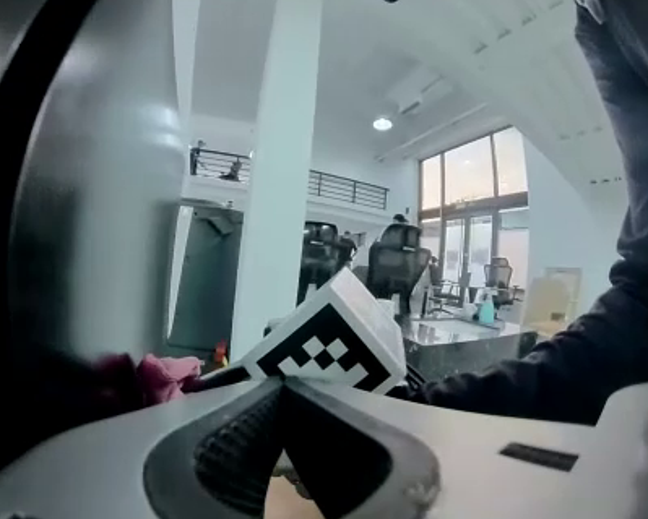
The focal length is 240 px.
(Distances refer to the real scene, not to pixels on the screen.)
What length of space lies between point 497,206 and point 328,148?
4602 mm

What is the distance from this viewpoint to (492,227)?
4.954 m

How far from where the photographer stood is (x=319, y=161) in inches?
269.26

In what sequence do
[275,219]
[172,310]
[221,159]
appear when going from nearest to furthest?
[275,219] < [172,310] < [221,159]

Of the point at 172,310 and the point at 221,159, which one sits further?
the point at 221,159

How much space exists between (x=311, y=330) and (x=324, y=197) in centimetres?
703.0

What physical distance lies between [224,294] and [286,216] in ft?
1.993

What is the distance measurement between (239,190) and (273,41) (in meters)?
5.747

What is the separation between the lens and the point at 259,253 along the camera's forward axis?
847 mm

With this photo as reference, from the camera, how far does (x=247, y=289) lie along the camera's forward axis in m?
0.839

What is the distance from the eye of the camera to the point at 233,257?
1227 millimetres

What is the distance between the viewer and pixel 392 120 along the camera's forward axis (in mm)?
5859

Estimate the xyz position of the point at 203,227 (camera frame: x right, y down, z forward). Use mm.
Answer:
(-621, -169, 1172)

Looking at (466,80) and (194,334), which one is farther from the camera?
(466,80)

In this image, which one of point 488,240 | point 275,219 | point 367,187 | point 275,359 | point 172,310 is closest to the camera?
point 275,359

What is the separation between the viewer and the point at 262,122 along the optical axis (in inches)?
32.87

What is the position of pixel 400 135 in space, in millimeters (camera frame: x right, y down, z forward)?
(2194, -3406, 6419)

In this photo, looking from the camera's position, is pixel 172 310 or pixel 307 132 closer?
pixel 307 132

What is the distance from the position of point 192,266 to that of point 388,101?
5937 millimetres

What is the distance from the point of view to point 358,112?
18.730 feet

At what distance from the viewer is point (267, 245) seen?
85.7cm

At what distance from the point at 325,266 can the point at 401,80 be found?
188.58 inches

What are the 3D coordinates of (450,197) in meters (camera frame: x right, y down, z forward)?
(3.192, -1.535, 5.903)
